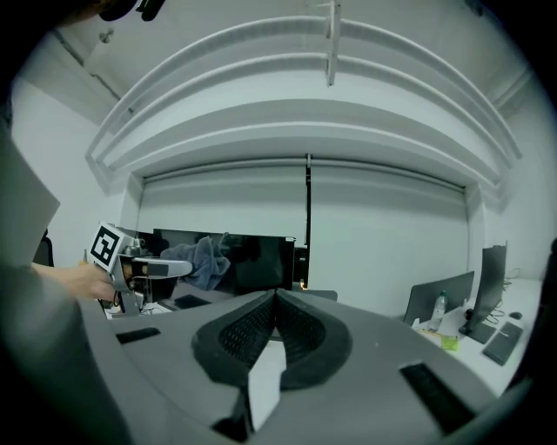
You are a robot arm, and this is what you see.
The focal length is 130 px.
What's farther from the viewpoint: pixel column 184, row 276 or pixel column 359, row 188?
pixel column 359, row 188
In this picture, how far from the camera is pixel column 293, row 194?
roughly 84.1 cm
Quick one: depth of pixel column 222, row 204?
roughly 90.0 cm
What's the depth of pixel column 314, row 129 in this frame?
roughly 65.2 cm
